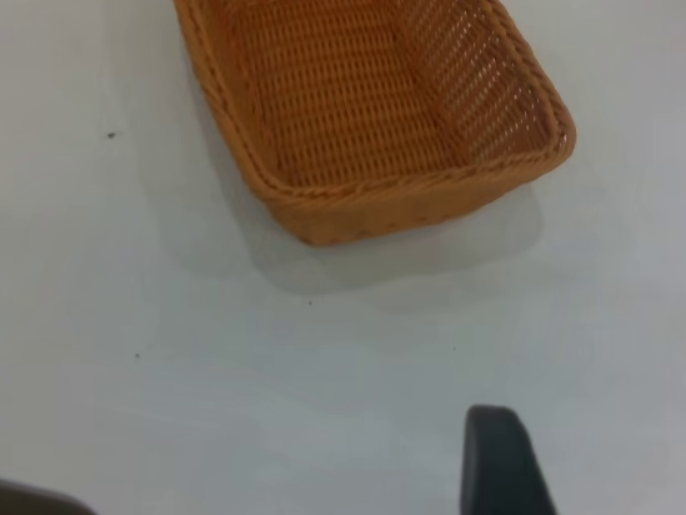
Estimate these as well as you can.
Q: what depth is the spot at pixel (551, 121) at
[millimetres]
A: roughly 449 mm
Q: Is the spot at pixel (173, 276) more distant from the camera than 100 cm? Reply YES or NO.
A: NO
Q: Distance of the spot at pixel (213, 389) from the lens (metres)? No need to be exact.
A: roughly 0.43 m
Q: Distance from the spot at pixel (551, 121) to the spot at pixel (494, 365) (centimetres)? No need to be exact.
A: roughly 15 cm
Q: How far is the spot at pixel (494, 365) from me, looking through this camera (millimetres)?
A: roughly 458 mm
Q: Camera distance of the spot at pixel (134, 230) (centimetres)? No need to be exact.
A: roughly 48 cm
